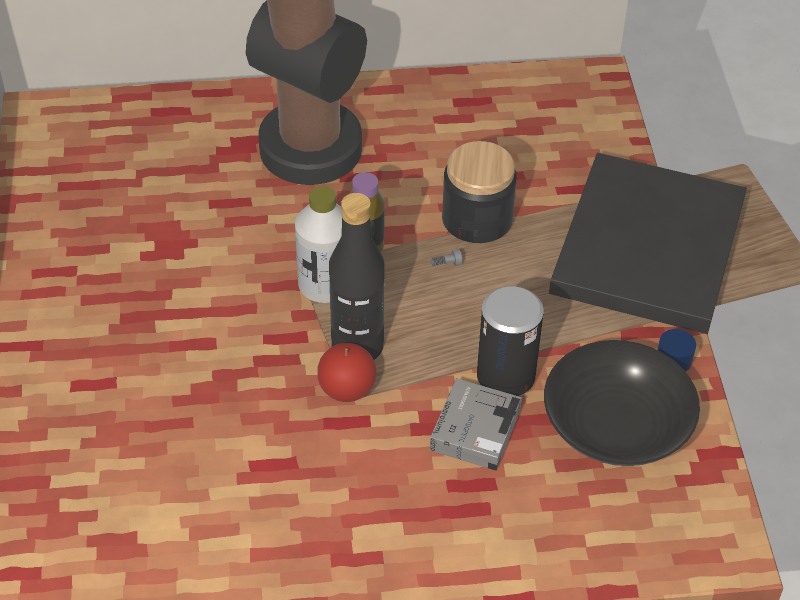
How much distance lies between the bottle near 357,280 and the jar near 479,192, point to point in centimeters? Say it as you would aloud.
Twenty-four centimetres
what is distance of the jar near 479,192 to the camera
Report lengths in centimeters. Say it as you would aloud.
One hundred eighty-six centimetres
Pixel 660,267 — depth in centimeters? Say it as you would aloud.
One hundred eighty-seven centimetres
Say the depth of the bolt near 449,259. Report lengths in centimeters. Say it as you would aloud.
One hundred ninety centimetres
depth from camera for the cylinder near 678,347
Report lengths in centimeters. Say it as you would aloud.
One hundred eighty centimetres
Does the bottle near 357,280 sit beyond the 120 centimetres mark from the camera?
Yes
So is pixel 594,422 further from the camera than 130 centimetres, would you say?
Yes
